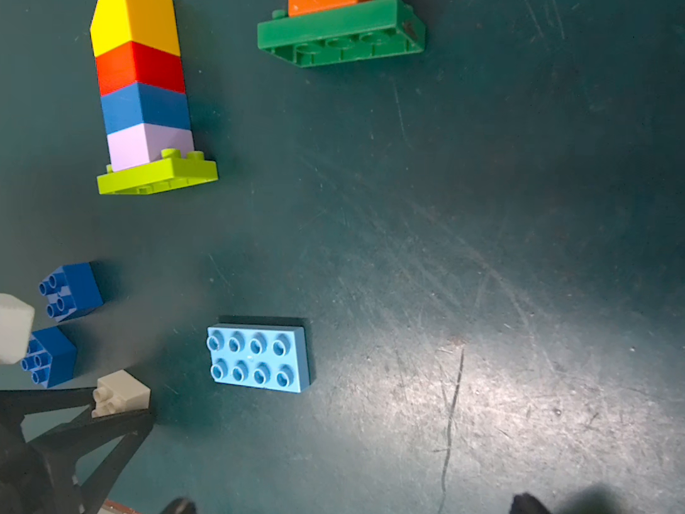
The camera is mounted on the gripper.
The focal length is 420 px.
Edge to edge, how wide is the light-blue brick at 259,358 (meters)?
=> Around 0.032 meters.
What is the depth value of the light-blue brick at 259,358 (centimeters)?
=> Around 23.5 centimeters.
